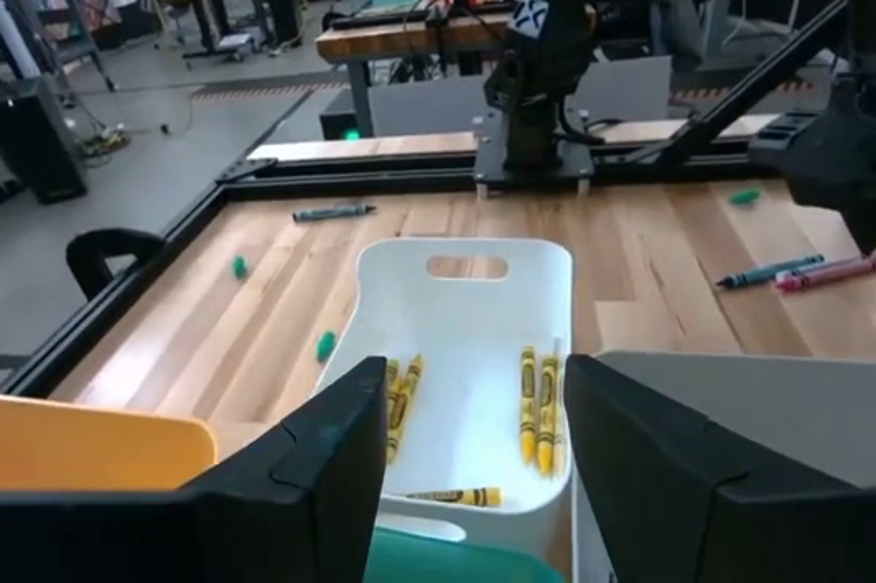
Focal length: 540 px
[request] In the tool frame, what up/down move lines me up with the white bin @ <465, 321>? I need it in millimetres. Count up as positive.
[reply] -100
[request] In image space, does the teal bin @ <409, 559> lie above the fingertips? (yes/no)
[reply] No.
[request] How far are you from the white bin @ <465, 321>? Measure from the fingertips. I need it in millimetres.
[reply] 284
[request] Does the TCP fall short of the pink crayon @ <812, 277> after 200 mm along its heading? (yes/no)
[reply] Yes.
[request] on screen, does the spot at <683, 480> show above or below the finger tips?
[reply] Below.
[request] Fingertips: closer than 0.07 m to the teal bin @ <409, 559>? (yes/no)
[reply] No.
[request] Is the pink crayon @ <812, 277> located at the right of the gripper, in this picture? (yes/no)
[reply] Yes.
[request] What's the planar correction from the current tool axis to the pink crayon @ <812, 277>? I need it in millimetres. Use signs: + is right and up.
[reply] [282, -74]
